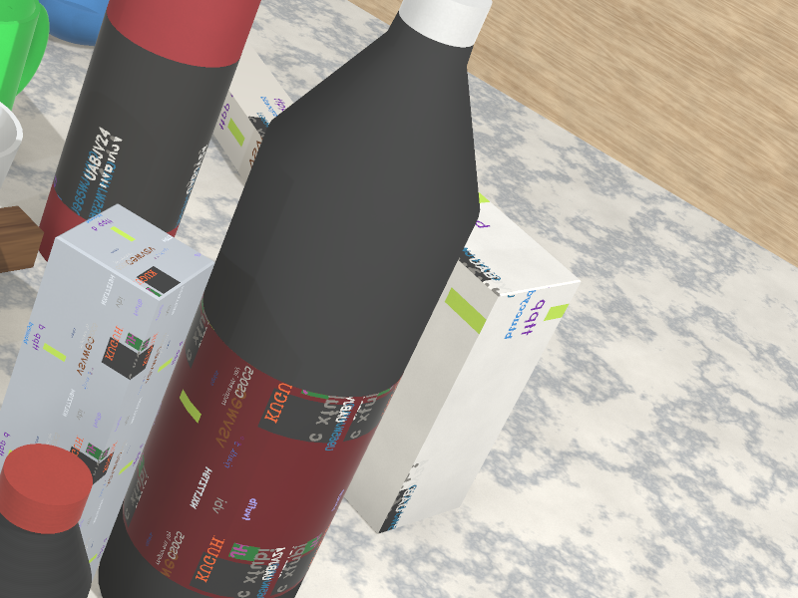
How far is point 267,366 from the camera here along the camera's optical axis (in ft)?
1.888

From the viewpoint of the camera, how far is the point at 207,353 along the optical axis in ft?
1.941

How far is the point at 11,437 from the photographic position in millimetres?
565

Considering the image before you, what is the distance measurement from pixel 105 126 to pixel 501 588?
1.062ft

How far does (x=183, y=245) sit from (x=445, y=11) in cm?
12.7

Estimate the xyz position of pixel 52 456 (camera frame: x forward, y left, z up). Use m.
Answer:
(0.509, 0.117, -0.054)

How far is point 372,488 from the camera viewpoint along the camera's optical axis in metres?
0.773

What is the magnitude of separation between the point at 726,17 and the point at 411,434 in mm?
2573

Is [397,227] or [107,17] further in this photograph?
[107,17]

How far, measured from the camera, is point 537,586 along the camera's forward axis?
79.0cm

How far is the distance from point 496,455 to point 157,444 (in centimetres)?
29.6

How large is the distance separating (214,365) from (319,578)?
7.18 inches

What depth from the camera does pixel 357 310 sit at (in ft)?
1.837

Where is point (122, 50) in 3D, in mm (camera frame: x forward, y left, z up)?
(790, 145, 131)

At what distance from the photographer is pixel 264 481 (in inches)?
23.69

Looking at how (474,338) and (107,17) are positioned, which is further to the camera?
(107,17)

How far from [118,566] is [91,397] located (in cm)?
13.8

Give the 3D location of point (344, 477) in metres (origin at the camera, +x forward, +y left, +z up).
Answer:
(0.624, 0.023, -0.074)

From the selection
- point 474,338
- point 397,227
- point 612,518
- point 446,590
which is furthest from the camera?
point 612,518

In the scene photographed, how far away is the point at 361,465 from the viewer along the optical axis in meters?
0.776

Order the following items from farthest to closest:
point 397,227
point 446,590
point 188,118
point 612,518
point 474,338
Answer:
point 612,518, point 188,118, point 446,590, point 474,338, point 397,227

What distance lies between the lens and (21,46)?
2.857ft
